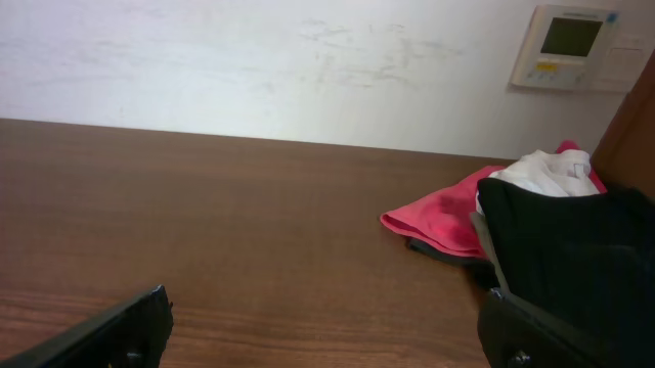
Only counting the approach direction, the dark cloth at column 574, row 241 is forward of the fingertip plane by 23 centimeters.
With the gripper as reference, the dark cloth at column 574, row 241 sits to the right.
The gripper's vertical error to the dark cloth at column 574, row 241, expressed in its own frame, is 14 centimeters down.
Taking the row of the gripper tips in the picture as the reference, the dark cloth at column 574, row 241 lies above it.
